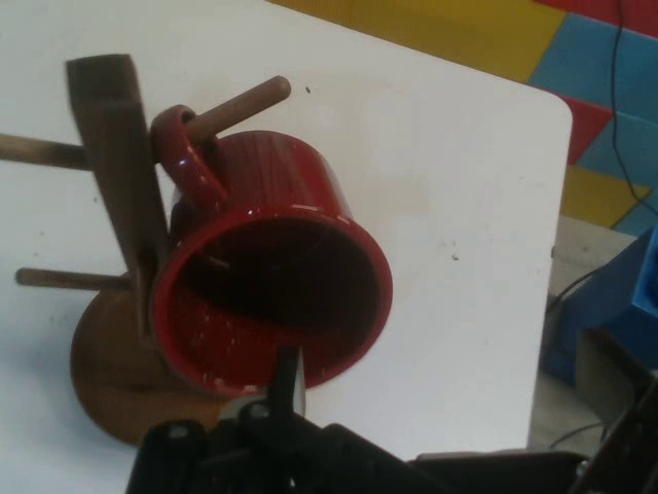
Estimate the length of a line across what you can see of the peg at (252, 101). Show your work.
True span ≈ 4.5 cm
Edges: (188, 134), (289, 84)
Span in pixels = √((289 − 188)² + (134 − 84)²) = 113 px
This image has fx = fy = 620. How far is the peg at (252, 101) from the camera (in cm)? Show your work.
Distance = focal length × true span ÷ span in pixels = 620 × 4.5 ÷ 113 = 24.7 cm
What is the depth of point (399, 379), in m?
0.511
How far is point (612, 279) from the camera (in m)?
0.995
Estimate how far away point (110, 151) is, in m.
0.236
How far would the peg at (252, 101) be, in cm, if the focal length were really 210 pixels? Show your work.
Distance = focal length × true span ÷ span in pixels = 210 × 4.5 ÷ 113 = 8.4 cm
